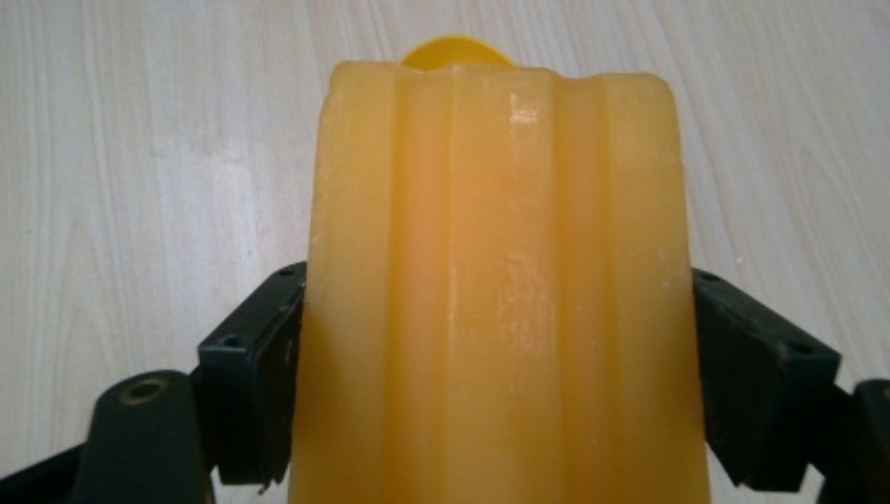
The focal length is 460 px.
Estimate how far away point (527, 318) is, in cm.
7.5
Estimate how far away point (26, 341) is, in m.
0.20
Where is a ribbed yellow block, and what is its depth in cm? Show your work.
Position in the image: (498, 376)
Endpoints: (309, 283), (689, 283)
Span in the image = 689 − 309 = 380 px
Real span ≈ 6.5 cm
Depth = focal length × real span ÷ span in the image = 460 × 6.5 ÷ 380 = 7.9 cm
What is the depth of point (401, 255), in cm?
7.8
